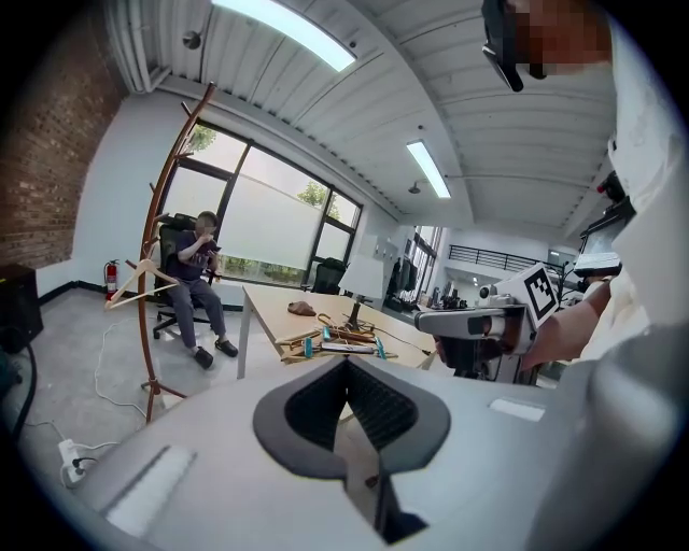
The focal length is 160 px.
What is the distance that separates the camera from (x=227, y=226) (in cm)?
206.9

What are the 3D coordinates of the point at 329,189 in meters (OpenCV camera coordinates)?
(-0.268, -1.694, 3.023)

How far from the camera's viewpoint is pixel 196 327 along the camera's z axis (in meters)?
1.38

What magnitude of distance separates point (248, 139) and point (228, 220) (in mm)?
1307

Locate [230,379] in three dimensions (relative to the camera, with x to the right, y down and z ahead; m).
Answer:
(-0.874, 0.817, 0.983)

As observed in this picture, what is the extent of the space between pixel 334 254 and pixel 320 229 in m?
0.65

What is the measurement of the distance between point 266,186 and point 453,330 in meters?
2.94

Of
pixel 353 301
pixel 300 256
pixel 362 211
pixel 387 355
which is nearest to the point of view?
pixel 387 355

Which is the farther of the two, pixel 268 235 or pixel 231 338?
pixel 268 235

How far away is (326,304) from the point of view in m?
1.11

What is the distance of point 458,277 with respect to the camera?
5.07m

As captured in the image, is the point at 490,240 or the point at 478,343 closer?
the point at 478,343

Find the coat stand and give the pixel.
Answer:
(151, 216)

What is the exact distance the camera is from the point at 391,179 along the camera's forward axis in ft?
9.07

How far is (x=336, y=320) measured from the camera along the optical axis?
85.0 cm

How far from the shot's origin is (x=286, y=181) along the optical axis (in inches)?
97.95

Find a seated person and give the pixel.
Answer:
[199,274]

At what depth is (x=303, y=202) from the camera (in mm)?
2775

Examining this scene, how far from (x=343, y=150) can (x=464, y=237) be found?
4833 millimetres
